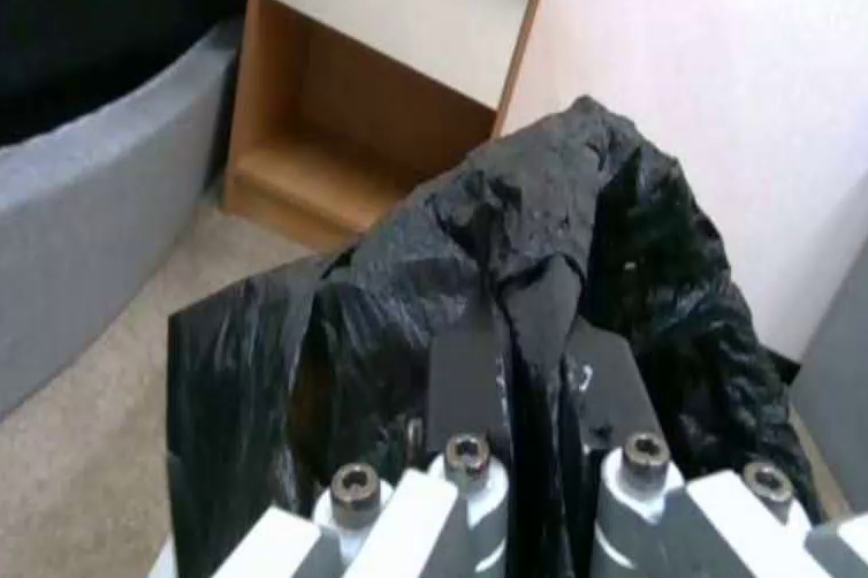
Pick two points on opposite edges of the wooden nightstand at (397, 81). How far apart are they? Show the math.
True span ≈ 40.6 cm
Edges: (241, 60), (510, 97)
Span in pixels = √((510 − 241)² + (97 − 60)²) = 272 px
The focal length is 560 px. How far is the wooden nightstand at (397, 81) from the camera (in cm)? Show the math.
Distance = focal length × true span / span in pixels = 560 × 40.6 / 272 = 83.6 cm
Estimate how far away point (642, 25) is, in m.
1.10
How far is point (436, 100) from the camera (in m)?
1.14
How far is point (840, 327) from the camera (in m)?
1.20
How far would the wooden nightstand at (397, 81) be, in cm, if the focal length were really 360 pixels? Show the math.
Distance = focal length × true span / span in pixels = 360 × 40.6 / 272 = 53.7 cm
